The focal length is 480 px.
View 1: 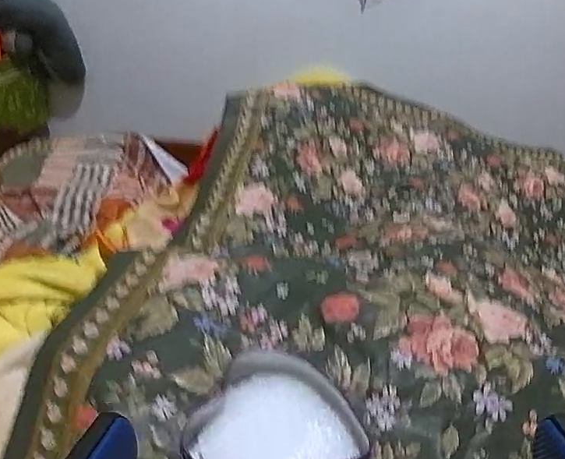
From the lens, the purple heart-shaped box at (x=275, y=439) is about 23.7 centimeters away.
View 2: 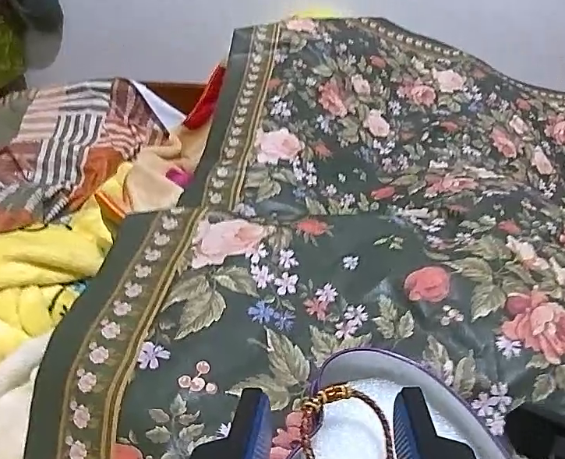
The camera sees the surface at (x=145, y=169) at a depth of 53.1 centimeters.
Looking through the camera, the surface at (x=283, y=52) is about 62.7 centimeters away.
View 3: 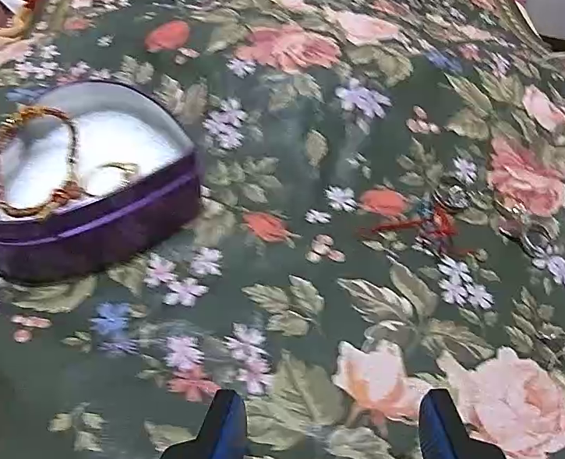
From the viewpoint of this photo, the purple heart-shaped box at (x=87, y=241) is 17.4 centimeters away.
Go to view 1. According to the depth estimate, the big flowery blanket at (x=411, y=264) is 41.6 centimeters from the camera.
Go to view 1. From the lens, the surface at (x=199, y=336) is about 32.6 centimeters away.
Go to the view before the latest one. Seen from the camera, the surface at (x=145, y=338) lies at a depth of 24.4 centimeters.
